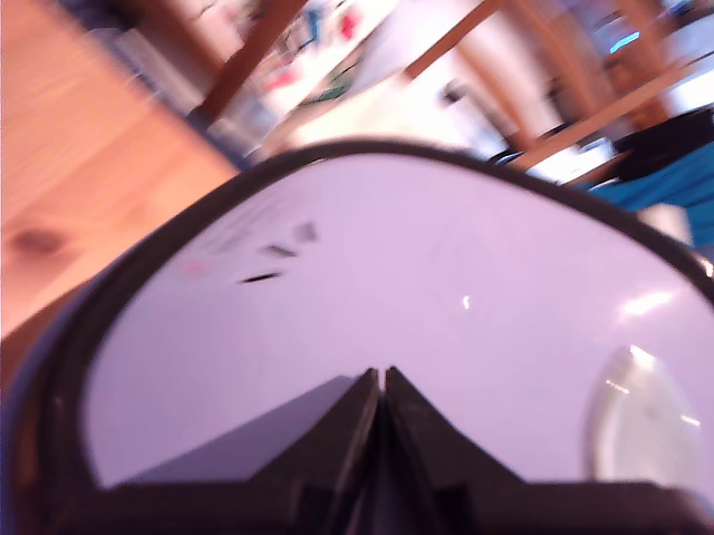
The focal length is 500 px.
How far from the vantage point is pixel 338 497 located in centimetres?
7.7

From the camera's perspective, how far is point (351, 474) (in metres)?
0.088

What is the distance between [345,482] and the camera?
0.267ft

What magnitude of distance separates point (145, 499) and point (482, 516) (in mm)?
37

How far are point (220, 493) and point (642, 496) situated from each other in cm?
4.6

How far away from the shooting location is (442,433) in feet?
0.309

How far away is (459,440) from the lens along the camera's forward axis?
0.299 feet

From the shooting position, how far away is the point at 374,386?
118 mm

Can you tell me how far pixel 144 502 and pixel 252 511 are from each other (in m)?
0.013

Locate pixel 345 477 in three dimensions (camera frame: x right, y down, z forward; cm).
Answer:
(-0.3, 3.4, 8.2)

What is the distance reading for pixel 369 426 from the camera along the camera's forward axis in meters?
0.105

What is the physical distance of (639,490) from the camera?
0.181ft

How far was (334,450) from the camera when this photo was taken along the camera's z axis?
0.291 feet

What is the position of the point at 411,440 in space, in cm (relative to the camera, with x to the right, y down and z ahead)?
(0.9, 3.2, 9.2)

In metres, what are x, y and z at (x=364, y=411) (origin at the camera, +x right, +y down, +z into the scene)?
(0.001, 0.030, 0.104)
